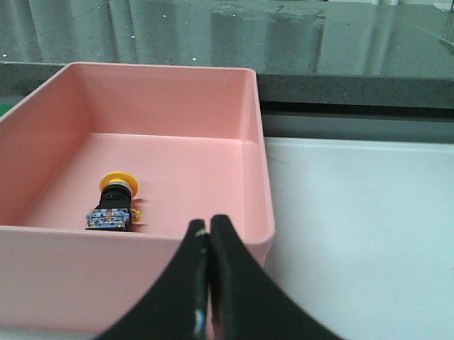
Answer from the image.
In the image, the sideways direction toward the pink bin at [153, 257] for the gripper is left.
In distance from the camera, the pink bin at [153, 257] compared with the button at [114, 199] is closer.
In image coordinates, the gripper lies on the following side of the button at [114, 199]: right.
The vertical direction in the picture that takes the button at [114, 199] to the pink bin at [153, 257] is down.
